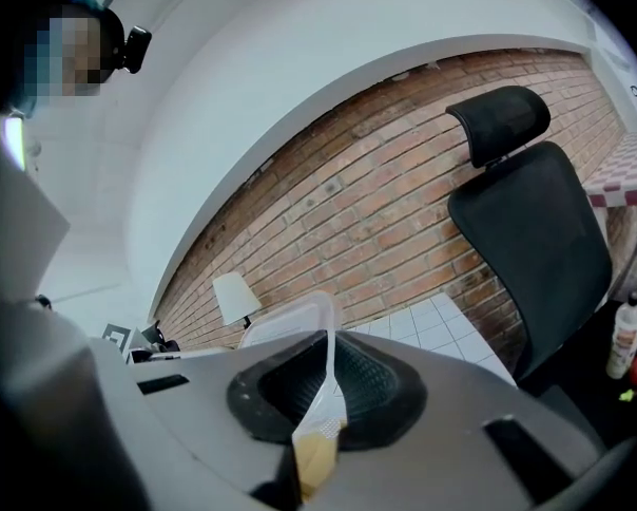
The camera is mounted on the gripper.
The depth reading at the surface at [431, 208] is 15.5 in.
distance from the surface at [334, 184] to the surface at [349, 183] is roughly 1.9 in
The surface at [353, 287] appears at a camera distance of 20.5 in.
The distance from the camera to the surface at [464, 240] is 14.4 in.
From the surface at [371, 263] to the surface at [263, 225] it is 17.5 in.
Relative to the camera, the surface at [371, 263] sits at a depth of 19.2 in.
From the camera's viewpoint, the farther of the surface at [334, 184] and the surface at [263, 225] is the surface at [263, 225].
